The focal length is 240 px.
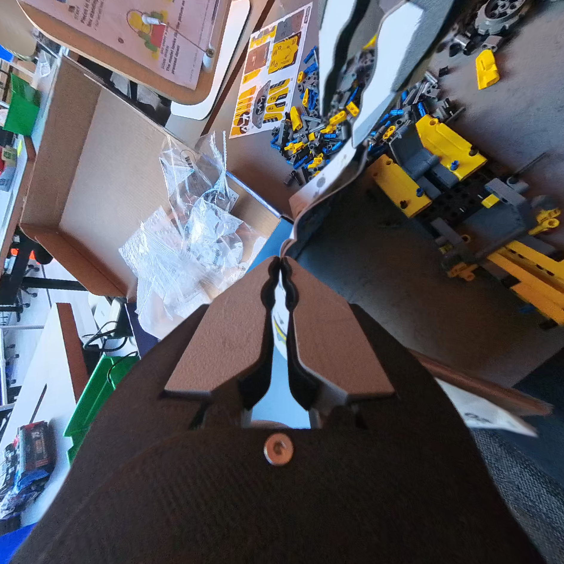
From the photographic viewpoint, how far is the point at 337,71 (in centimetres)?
20.4

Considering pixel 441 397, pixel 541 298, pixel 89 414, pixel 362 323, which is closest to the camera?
pixel 441 397

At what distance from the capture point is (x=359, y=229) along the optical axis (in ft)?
0.937

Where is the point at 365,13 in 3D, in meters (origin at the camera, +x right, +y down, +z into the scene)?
(0.063, -0.203, 0.181)

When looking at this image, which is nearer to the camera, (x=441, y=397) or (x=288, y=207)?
(x=441, y=397)

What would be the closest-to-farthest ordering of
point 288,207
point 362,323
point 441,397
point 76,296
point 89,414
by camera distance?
point 441,397 → point 362,323 → point 288,207 → point 89,414 → point 76,296

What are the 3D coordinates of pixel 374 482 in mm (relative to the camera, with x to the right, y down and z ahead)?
(17, 38, 45)

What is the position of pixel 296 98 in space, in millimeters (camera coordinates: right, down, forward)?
(21, -276, 360)

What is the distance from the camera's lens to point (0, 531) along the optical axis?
606 millimetres

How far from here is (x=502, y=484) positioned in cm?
67.8

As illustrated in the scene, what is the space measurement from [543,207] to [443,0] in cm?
16.3

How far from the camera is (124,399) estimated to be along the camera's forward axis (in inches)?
2.46

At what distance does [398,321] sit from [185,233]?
330mm

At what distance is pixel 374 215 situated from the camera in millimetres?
278

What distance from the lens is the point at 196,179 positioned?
13.52 inches

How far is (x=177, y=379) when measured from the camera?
6.8 cm

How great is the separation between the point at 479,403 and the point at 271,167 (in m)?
0.366

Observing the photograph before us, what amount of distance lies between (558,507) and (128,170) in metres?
1.261

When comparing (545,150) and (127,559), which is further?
(545,150)

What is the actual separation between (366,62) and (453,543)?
0.412 m

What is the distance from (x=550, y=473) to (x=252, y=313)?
409 mm

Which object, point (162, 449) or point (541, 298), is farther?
point (541, 298)

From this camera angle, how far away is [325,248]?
30.7 cm
